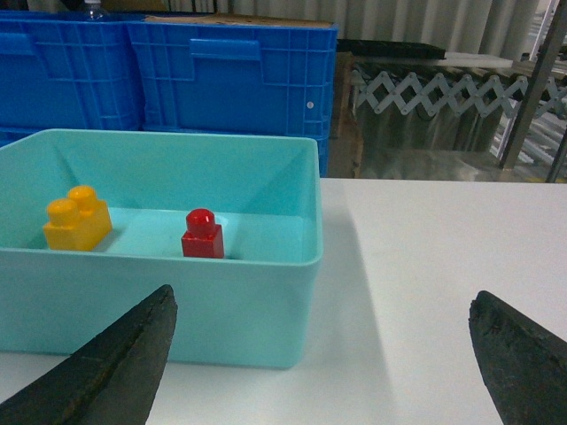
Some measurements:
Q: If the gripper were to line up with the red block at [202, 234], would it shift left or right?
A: left
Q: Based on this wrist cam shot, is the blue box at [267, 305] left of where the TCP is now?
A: yes
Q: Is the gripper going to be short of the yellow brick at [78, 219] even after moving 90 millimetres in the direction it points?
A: yes
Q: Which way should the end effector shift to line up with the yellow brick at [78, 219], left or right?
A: left
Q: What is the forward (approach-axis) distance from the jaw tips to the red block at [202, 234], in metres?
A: 0.195 metres
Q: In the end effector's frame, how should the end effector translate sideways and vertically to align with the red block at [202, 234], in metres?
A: left 0.091 metres, then down 0.101 metres
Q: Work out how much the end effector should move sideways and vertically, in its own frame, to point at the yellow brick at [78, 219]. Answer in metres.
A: left 0.217 metres, then down 0.099 metres
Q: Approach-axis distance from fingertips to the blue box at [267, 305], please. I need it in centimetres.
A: 8.4 centimetres
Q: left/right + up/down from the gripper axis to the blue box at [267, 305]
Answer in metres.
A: left 0.024 metres, then down 0.082 metres
